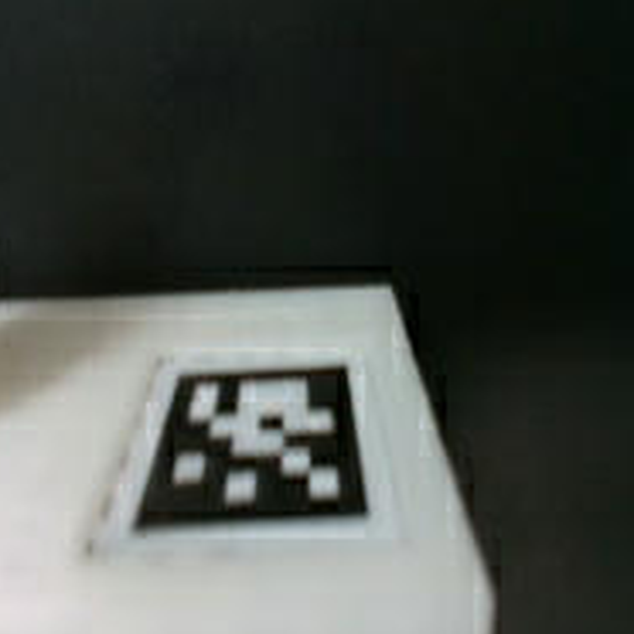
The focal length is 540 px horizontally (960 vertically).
Report the depth value at the surface at (587,291). Measure in millimeters. A rough figure will do. Format: JSON
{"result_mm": 86}
Please tell me the depth of the surface at (577,622) as seen from the camera. Measure in millimeters. A rough figure will do. Format: JSON
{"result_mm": 97}
So how far is the surface at (550,315) from the surface at (577,110)? Measure in millimeters. A rough figure will do. Format: JSON
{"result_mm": 18}
How far is the surface at (376,189) from me, looking through this camera? Measure in millimeters. A rough figure will do. Format: JSON
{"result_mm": 82}
How far off is the surface at (93,168) from whoever took this picture? Measure in millimeters. A rough figure will do. Format: JSON
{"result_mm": 80}
